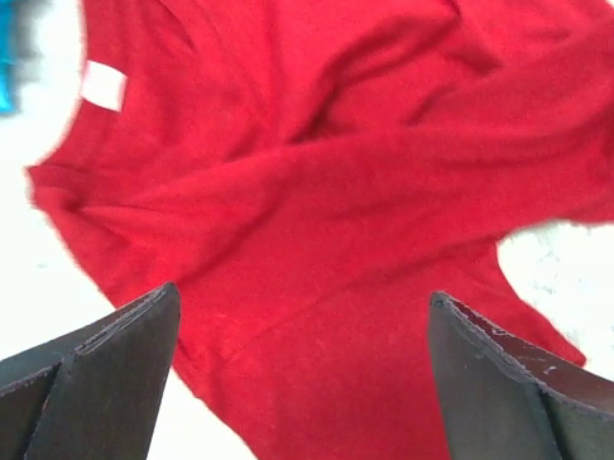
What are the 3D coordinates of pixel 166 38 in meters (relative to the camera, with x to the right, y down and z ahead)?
(-0.097, -0.132, 0.347)

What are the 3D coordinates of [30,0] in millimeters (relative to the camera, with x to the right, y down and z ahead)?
(-194, -161, 353)

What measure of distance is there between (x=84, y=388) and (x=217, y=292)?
0.745 feet

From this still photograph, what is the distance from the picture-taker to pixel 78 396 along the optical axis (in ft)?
0.29

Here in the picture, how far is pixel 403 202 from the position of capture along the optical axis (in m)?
0.33

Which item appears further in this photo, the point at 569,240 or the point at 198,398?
the point at 569,240

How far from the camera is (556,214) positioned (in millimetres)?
326

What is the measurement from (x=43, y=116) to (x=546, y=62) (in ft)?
1.15

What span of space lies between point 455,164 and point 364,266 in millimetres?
93

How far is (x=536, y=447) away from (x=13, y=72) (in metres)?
0.39

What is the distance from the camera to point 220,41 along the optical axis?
34.5 centimetres

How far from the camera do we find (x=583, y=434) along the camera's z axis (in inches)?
2.30

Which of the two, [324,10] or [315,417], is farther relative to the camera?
[324,10]

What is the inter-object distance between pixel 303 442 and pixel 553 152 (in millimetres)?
256

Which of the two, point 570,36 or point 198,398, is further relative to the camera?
point 570,36

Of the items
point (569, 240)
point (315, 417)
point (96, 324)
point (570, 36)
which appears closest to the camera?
point (96, 324)

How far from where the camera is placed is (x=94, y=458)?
3.76 inches

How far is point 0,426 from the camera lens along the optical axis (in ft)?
0.23

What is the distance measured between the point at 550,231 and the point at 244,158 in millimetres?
212

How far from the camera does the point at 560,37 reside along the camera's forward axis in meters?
0.35

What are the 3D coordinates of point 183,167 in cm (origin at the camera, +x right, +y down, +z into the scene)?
(-8.1, -4.1, 32.8)

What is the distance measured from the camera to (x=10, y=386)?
0.08m

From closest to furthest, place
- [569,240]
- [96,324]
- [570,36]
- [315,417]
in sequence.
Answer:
[96,324], [315,417], [569,240], [570,36]
